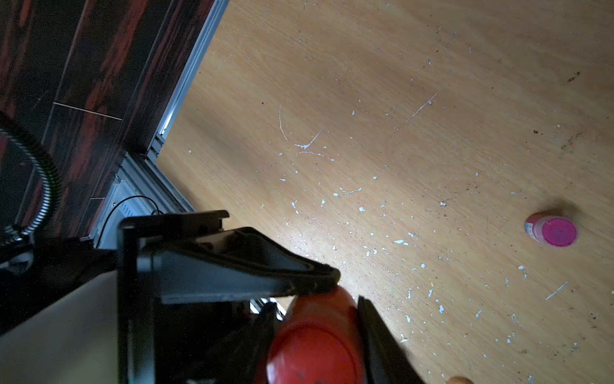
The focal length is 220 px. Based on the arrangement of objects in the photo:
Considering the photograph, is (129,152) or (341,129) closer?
(341,129)

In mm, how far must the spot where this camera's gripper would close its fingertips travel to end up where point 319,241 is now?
287

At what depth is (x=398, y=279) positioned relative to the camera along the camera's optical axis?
33.4 cm

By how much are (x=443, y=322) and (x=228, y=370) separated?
1.169ft

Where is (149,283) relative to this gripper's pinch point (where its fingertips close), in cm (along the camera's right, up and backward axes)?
(-7.3, 1.2, -0.1)

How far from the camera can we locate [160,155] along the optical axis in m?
0.524

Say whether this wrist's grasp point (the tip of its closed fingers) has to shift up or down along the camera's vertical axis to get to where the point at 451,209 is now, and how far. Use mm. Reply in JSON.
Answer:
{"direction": "up", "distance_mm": 25}

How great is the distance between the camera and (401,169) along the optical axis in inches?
12.99

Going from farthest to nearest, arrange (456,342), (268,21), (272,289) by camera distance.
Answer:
(268,21) > (456,342) > (272,289)

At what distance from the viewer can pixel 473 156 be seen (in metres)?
0.296

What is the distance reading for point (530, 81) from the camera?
0.274 meters

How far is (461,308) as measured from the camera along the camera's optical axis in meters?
0.305

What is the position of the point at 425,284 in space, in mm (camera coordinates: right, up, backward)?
(171, -132, -320)

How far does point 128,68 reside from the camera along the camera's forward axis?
477 mm

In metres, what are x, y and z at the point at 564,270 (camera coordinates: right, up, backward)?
(0.314, -0.093, -0.265)

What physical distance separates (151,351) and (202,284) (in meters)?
0.036

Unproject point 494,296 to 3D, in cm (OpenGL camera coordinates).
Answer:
(24.9, -13.5, -29.0)

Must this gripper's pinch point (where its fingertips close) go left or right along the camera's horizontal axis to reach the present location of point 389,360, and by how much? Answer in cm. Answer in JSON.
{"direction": "right", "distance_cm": 2.2}

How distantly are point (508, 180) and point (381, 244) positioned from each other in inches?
7.27

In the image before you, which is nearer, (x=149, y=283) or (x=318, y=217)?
(x=149, y=283)

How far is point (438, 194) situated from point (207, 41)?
0.552m

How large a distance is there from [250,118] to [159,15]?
30.8 centimetres

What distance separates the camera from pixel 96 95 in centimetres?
46.3

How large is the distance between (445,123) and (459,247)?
0.544 feet

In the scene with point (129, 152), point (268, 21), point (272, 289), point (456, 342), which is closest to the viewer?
point (272, 289)

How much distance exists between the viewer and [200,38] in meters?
0.532
